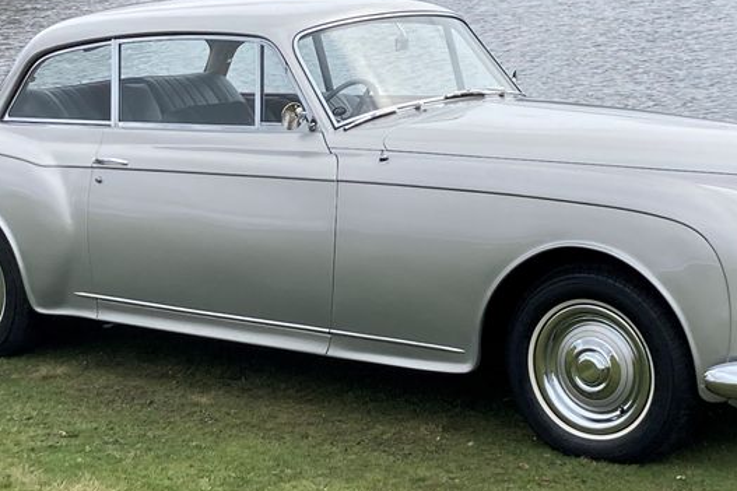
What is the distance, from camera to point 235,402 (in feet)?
21.0

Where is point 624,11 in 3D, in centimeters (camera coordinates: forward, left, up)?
(3645, -687, 627)

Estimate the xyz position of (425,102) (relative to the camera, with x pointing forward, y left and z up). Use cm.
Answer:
(638, -27, 67)

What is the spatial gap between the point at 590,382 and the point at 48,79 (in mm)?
3371

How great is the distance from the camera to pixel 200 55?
656 cm

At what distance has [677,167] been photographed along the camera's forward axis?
5.20 meters

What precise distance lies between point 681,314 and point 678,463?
66 centimetres

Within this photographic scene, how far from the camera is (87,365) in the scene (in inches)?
278

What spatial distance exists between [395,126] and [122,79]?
63.7 inches

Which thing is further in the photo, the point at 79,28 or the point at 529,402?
the point at 79,28

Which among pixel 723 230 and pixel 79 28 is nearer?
pixel 723 230

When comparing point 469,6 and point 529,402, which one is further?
point 469,6

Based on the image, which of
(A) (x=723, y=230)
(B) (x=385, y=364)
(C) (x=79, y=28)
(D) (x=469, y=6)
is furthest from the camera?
(D) (x=469, y=6)

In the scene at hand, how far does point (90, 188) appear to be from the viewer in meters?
6.66

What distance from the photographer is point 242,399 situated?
643 cm

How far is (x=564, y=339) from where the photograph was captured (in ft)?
17.8

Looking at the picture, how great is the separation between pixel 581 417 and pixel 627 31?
27.6 metres

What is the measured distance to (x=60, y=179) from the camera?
6772 millimetres

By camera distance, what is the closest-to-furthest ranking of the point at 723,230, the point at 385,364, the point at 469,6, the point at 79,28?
the point at 723,230 < the point at 385,364 < the point at 79,28 < the point at 469,6

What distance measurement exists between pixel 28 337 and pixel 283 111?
2.02 metres

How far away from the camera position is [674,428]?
523cm

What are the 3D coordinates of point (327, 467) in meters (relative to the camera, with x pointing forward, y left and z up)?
(5.46, 0.16, -0.88)

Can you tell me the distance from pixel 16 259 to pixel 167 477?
2.04m
